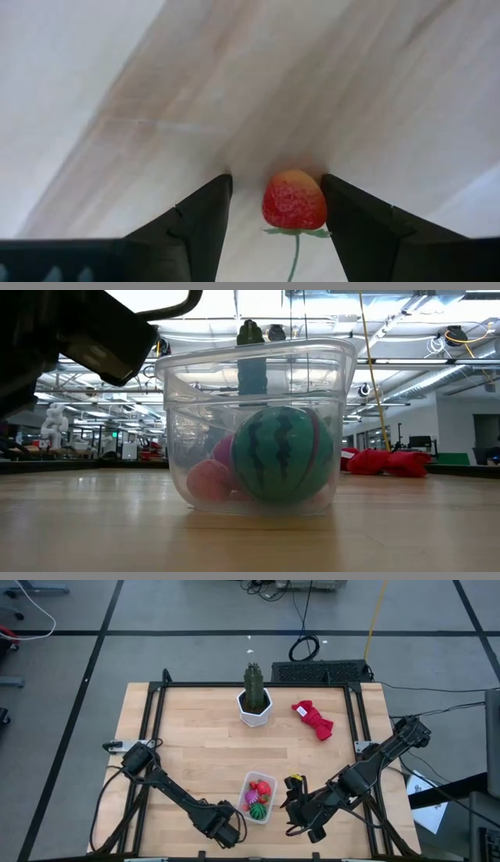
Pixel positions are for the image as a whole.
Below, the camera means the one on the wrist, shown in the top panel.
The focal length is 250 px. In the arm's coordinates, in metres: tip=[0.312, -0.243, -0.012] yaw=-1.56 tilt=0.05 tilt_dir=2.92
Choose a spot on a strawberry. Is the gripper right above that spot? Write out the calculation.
Strawberry: pixel (295, 200)
Spot straight below the gripper: (275, 187)
Gap right in the picture ~ 0.006 m
Gap up in the picture ~ 0.005 m (measured parallel to the ground, though from here the point appears below the landing spot)
Picture right, in the arm's axes = (cos(yaw), sin(yaw)) = (cos(-1.56), sin(-1.56)) = (0.011, -1.000)
Picture up, in the arm's axes = (-sin(yaw), cos(yaw)) = (1.000, 0.011)
Move = gap right * picture right + gap up * picture up = 0.006 * (0.011, -1.000) + 0.005 * (1.000, 0.011) = (0.005, -0.006) m
New position = tip + move = (0.312, -0.243) + (0.005, -0.006) = (0.317, -0.249) m
Distance to move = sqrt(0.005**2 + (-0.006)**2) = 0.008 m
Lined up (within 0.02 m)? 0.008 < 0.02, so yes
